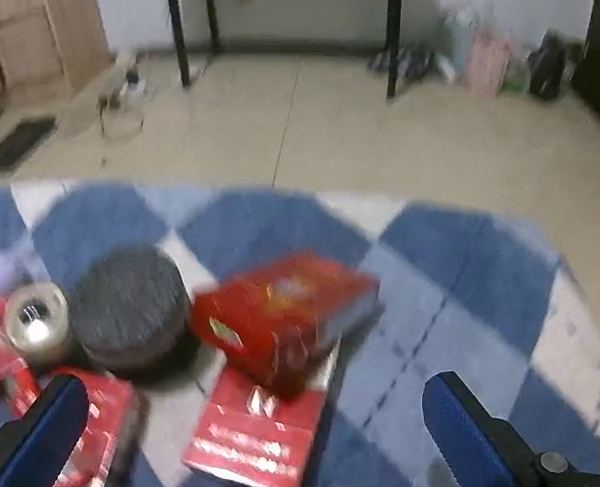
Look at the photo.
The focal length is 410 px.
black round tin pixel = (130, 312)
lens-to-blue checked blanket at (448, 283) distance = 27.7 centimeters
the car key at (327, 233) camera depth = car key not visible
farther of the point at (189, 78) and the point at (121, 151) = the point at (189, 78)
